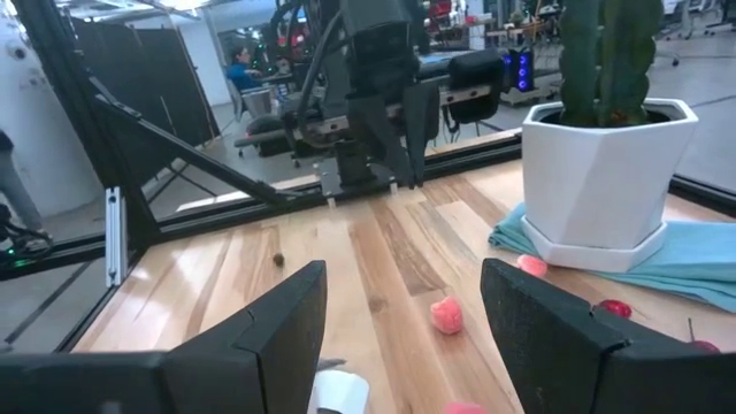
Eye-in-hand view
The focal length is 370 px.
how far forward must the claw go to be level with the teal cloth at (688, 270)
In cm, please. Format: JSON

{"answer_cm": 18.4}

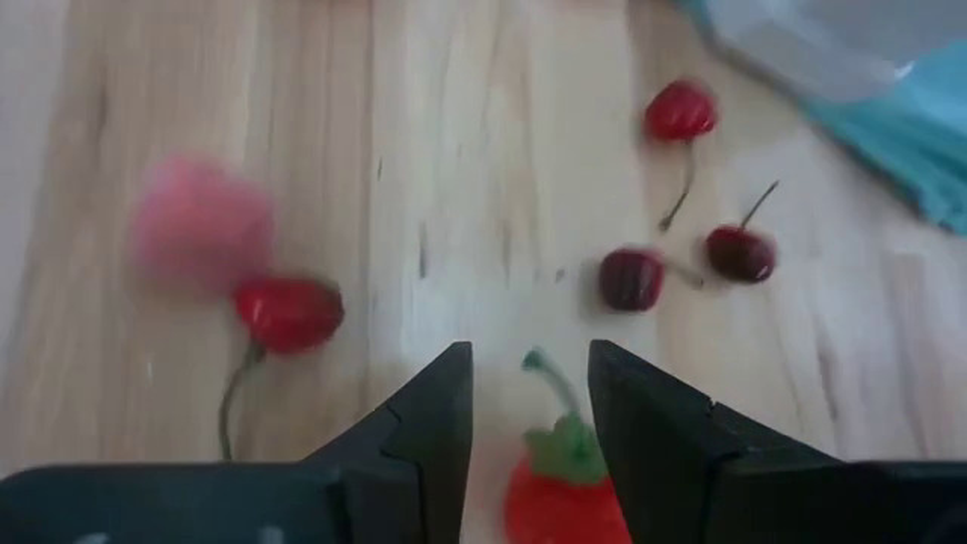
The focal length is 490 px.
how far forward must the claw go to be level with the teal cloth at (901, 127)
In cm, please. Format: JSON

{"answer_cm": 13.1}

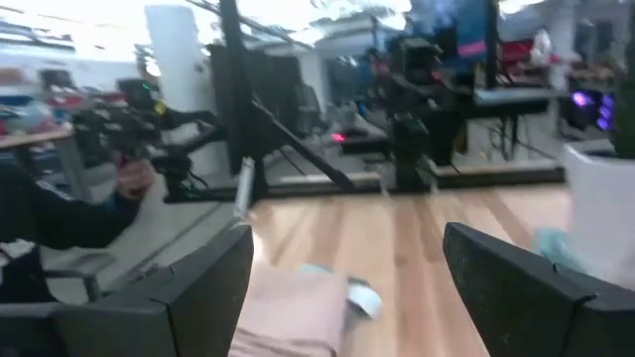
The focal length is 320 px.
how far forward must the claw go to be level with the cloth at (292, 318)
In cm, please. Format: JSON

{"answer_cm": 16.2}

